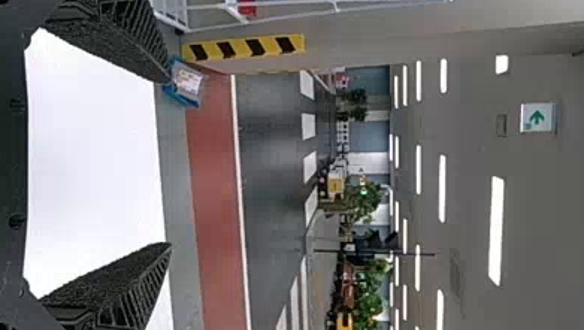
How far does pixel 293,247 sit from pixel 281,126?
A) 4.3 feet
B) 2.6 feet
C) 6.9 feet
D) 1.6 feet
C
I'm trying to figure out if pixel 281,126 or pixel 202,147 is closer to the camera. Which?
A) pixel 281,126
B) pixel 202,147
B
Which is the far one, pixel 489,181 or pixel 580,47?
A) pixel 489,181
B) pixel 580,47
A
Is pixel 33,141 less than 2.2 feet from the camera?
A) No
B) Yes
B
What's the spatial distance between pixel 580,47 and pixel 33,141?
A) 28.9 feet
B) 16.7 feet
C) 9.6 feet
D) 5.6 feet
C
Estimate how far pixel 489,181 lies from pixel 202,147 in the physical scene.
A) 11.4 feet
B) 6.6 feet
A
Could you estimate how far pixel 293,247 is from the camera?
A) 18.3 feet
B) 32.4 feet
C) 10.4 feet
A
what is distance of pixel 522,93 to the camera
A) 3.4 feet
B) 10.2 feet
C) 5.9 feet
B
